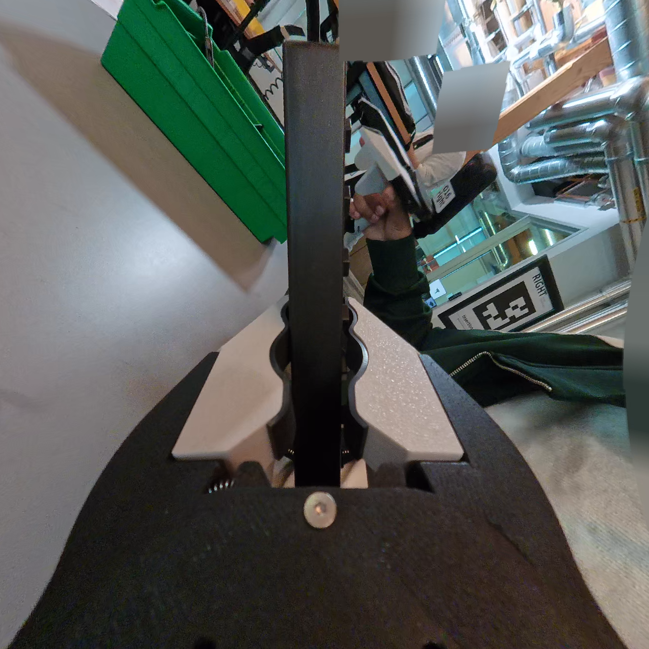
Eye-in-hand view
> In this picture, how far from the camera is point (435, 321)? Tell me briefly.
Point (435, 321) appears at a camera distance of 0.860 m.
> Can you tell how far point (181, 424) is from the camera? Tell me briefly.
Looking through the camera, point (181, 424) is about 0.070 m away.
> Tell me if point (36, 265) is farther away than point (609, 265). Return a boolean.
False
